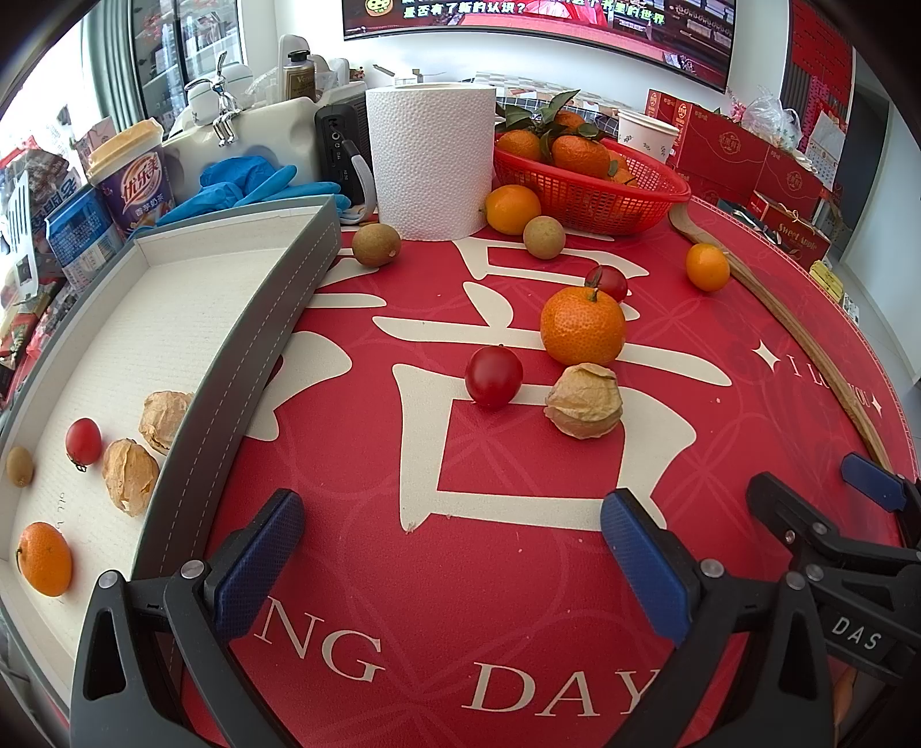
Turn the picture a quarter turn clockwise: would the small orange at x=583, y=325 be below or above the paper towel roll at x=430, y=130?
=> Below.
Scanning the photo from top to bottom, which of the cherry tomato at x=494, y=375 or the paper towel roll at x=430, y=130 would you reach last?
=> The cherry tomato.
Were the paper towel roll at x=430, y=130 swapped with the small orange at x=583, y=325, would the paper towel roll at x=430, y=130 move toward the left side of the frame?
=> No.
